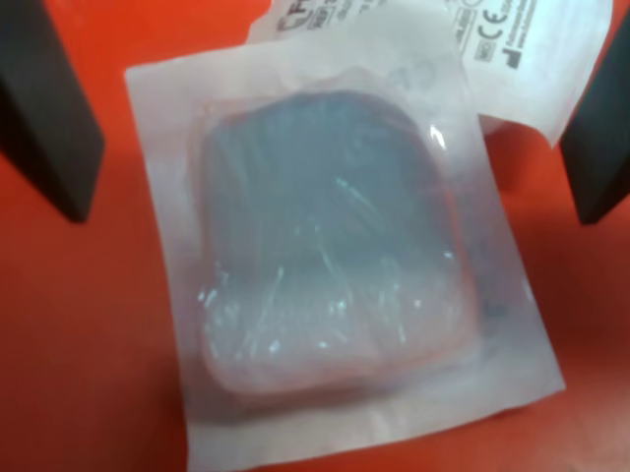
<question>What distance is the soft white sealed bandage packet at (335, 265) from the camera at, in centimeters?</question>
<answer>That's 9.4 cm.</answer>
<question>What distance is the point at (53, 262) from the camera at, in centimeters?</question>
<answer>That's 14.4 cm.</answer>
<question>What distance is the point at (121, 46) from the camera at, in centimeters?</question>
<answer>That's 18.3 cm.</answer>
<question>What distance is the point at (403, 289) from the camera at, in centimeters?</question>
<answer>That's 9.4 cm.</answer>
<question>What distance is the point at (448, 33) from the camera at, in centimeters?</question>
<answer>That's 12.9 cm.</answer>
<question>What distance is the point at (529, 191) from the camera at, in centimeters?</question>
<answer>That's 13.9 cm.</answer>
<question>Report the depth value at the point at (187, 200). In centimeters, please.</question>
<answer>The point at (187, 200) sits about 12.6 cm away.</answer>
<question>Distance of the point at (187, 200) relative to the soft white sealed bandage packet at (335, 265), in centimeters?</question>
<answer>roughly 4.5 cm</answer>
